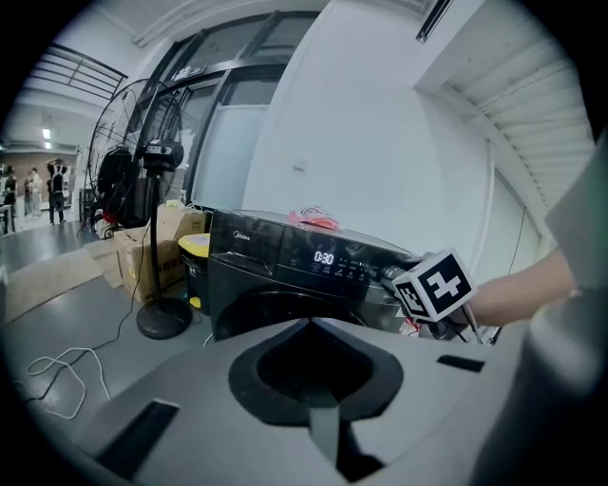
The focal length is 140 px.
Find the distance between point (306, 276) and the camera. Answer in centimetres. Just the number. 31.8
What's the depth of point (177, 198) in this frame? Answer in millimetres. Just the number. 1418
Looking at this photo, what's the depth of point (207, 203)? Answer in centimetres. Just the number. 144.1
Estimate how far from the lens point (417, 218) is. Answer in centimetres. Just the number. 97.1
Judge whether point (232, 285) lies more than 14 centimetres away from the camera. yes
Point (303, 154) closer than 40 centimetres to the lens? no
